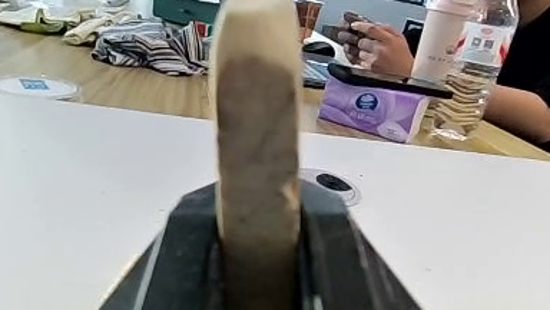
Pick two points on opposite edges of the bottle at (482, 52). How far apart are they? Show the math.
Actual size ≈ 6.0 cm
Endpoints: (459, 43), (503, 60)
Apparent size = √((503 − 459)² + (60 − 43)²) = 47 px
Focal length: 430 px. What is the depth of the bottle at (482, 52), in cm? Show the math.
Depth = focal length × actual size ÷ apparent size = 430 × 6.0 ÷ 47 = 54.9 cm
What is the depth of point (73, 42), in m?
0.695
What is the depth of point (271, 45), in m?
0.061
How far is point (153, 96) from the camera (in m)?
0.519
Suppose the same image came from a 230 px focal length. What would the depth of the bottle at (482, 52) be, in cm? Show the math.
Depth = focal length × actual size ÷ apparent size = 230 × 6.0 ÷ 47 = 29.4 cm
